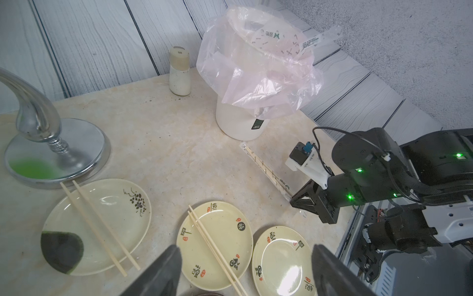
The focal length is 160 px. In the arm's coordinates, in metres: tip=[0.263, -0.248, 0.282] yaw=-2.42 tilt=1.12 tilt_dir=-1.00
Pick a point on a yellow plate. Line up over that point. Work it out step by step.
Yellow plate: at (281, 265)
Where the gripper would land: (198, 274)
Error right in the image ≈ 0.170 m
Error up in the image ≈ 0.017 m
Image right, in the arm's axes = (cos(yaw), sin(yaw)) = (cos(-2.42), sin(-2.42)) = (-0.751, -0.661)
Image up, in the arm's axes = (-sin(yaw), cos(yaw)) = (0.661, -0.751)
Move = error right · image right + error up · image up = 0.170 · (-0.751, -0.661) + 0.017 · (0.661, -0.751) = (-0.116, -0.125) m
New position = tip + move = (0.263, -0.248) + (-0.116, -0.125) = (0.147, -0.373) m
Distance to move = √((-0.116)² + (-0.125)²) = 0.171 m
Lined up before the move (within 0.02 m)? 0.171 ≥ 0.02, so no
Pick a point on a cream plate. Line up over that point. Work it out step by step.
Cream plate: at (225, 223)
Where the gripper would land: (198, 274)
Error right in the image ≈ 0.044 m
Error up in the image ≈ 0.086 m
Image right, in the arm's axes = (cos(yaw), sin(yaw)) = (cos(-2.42), sin(-2.42)) = (-0.751, -0.661)
Image up, in the arm's axes = (-sin(yaw), cos(yaw)) = (0.661, -0.751)
Move = error right · image right + error up · image up = 0.044 · (-0.751, -0.661) + 0.086 · (0.661, -0.751) = (0.024, -0.094) m
New position = tip + move = (0.263, -0.248) + (0.024, -0.094) = (0.287, -0.342) m
Distance to move = √(0.024² + (-0.094)²) = 0.097 m
Lined up before the move (within 0.02 m)? 0.097 ≥ 0.02, so no
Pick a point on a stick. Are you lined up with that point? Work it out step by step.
Stick: at (68, 192)
Where the gripper would land: (198, 274)
Error right in the image ≈ -0.244 m
Error up in the image ≈ 0.108 m
Image right, in the arm's axes = (cos(yaw), sin(yaw)) = (cos(-2.42), sin(-2.42)) = (-0.751, -0.661)
Image up, in the arm's axes = (-sin(yaw), cos(yaw)) = (0.661, -0.751)
Move = error right · image right + error up · image up = -0.244 · (-0.751, -0.661) + 0.108 · (0.661, -0.751) = (0.255, 0.080) m
New position = tip + move = (0.263, -0.248) + (0.255, 0.080) = (0.518, -0.168) m
Distance to move = √(0.255² + 0.080²) = 0.267 m
Lined up (within 0.02 m)? 0.267 ≥ 0.02, so no
